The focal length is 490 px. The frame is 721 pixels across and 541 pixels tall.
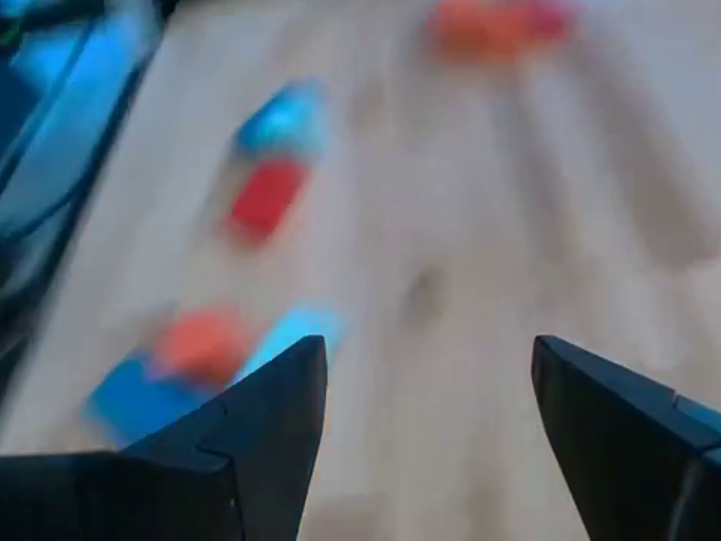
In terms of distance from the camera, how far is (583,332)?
0.224 meters

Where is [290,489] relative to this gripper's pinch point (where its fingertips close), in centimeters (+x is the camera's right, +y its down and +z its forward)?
(-2.9, 1.7, -2.7)

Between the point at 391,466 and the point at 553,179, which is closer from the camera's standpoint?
the point at 391,466

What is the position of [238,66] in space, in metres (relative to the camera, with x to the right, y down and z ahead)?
(-0.110, -0.184, 0.448)

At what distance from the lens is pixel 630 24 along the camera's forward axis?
340 mm

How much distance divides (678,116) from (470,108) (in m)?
0.127

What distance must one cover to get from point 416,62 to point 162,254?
0.776 ft

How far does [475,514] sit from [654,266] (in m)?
0.146

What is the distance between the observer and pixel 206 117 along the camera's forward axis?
41.2 centimetres

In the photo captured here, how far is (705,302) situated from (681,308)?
1.1cm

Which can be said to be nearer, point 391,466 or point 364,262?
point 391,466

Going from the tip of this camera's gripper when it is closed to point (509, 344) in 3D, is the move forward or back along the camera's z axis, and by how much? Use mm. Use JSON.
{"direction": "forward", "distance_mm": 122}

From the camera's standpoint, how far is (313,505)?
215mm

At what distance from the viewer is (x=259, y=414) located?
0.231 feet

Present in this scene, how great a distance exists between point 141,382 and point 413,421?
133 millimetres

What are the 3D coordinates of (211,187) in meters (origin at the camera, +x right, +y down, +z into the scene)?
(-0.107, -0.060, 0.360)

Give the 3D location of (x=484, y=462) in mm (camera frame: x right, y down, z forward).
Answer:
(53, 81, 205)

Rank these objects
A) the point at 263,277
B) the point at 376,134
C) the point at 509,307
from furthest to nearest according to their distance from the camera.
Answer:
the point at 376,134
the point at 263,277
the point at 509,307

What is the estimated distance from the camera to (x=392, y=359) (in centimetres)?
24.3

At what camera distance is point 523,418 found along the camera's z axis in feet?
0.689

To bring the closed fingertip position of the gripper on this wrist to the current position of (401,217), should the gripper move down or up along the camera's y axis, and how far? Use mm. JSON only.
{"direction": "up", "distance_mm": 51}

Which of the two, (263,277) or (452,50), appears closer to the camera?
(263,277)

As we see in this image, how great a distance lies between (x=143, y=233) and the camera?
350 mm

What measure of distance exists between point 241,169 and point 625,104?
26.3 centimetres

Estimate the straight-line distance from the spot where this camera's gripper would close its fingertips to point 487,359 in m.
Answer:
0.131

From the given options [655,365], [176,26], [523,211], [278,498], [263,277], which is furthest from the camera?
[176,26]

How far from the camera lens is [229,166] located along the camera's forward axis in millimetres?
368
